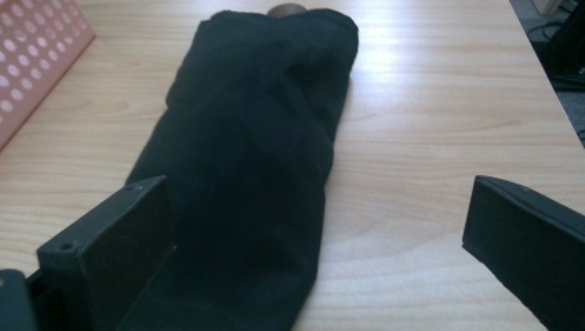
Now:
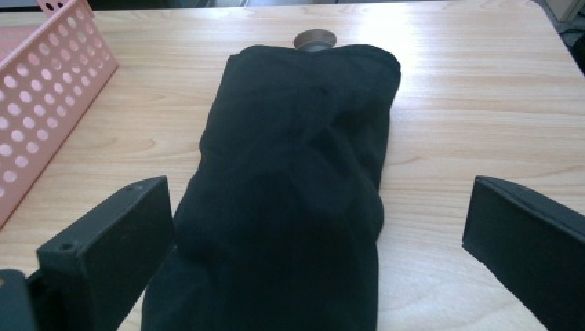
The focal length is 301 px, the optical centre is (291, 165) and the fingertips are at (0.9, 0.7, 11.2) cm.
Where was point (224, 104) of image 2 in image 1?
[191, 60]
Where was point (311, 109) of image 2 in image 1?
[267, 62]
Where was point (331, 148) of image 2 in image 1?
[284, 95]
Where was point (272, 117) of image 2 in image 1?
[232, 69]
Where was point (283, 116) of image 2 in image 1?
[242, 67]
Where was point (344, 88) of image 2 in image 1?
[299, 44]
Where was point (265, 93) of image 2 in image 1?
[228, 49]
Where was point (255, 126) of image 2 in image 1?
[216, 77]
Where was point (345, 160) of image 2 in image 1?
[296, 106]
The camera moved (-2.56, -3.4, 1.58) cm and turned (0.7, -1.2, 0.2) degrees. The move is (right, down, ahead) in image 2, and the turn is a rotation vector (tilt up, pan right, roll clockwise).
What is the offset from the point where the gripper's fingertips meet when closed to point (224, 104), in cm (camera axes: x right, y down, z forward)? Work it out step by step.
Same point in image 1: (191, 60)
Lens distortion: small
Without the rotation = (191, 60) rotated by (-0.7, 1.2, -0.2) degrees = (198, 65)
Disparity in y = 65 - 104 = -39 px
Pixels from centre = 65 - 165 = -100 px
Depth = (focal length · move down - pixels from centre · move ahead) / disparity = (301 · (-3.4) - (-100) · 1.58) / (-39) = (-1023.4 - (-158)) / (-39) = -865.4 / (-39) = 22.2 cm
Right of the camera = (x - centre x) · depth / focal length = (224 - 291) · 22.2 / 301 = -4.9 cm
Down from the camera = (y - centre y) · depth / focal length = (104 - 165) · 22.2 / 301 = -4.5 cm
Offset = (right, down, depth) - fingertips = (-4.9, -4.5, 22.2) - (0.9, 0.7, 11.2) = (-5.8, -5.2, 11.0) cm
Would the fingertips close on that exact spot? no
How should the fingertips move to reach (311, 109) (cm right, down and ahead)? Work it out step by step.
Same point in image 1: (267, 62)
Lens distortion: small
Without the rotation = (267, 62) rotated by (-0.7, 1.2, -0.2) degrees = (273, 66)
Disparity in y = 66 - 109 = -43 px
Pixels from centre = 66 - 165 = -99 px
Depth = (focal length · move down - pixels from centre · move ahead) / disparity = (301 · (-3.4) - (-99) · 1.58) / (-43) = (-1023.4 - (-156.42)) / (-43) = -866.98 / (-43) = 20.2 cm
Right of the camera = (x - centre x) · depth / focal length = (311 - 291) · 20.2 / 301 = 1.3 cm
Down from the camera = (y - centre y) · depth / focal length = (109 - 165) · 20.2 / 301 = -3.8 cm
Offset = (right, down, depth) - fingertips = (1.3, -3.8, 20.2) - (0.9, 0.7, 11.2) = (0.4, -4.5, 9.0) cm
Would the fingertips close on that exact spot? no
